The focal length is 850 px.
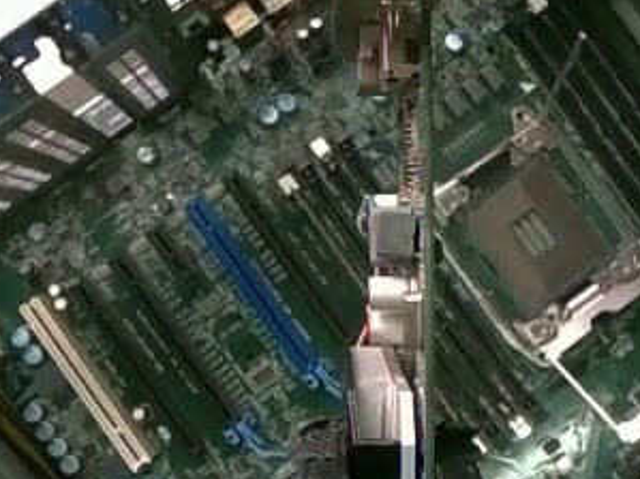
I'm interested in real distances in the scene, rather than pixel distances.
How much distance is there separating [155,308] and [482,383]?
14.7 cm

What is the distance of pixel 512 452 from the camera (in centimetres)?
37.5

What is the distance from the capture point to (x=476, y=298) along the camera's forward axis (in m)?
0.38

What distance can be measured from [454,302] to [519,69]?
0.11 m

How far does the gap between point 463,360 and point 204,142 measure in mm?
150

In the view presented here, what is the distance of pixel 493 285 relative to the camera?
0.38 m

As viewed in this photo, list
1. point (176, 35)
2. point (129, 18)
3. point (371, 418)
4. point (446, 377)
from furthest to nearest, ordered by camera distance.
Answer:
point (446, 377), point (176, 35), point (129, 18), point (371, 418)

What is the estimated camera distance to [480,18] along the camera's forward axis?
378 mm

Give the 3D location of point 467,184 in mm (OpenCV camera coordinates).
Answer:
(66, -25, 376)

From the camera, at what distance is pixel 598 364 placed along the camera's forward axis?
0.38 metres

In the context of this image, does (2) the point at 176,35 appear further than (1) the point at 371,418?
Yes

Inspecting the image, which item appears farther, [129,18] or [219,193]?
[219,193]

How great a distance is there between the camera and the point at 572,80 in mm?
378

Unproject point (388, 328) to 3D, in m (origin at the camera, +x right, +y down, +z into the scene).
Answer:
(0.013, 0.016, 0.156)

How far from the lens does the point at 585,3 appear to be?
0.38 m

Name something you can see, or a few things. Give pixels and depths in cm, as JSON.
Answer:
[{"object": "processor socket", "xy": [542, 232], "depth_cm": 37.7}]

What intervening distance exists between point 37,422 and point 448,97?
0.23 m

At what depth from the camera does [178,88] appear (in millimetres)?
365
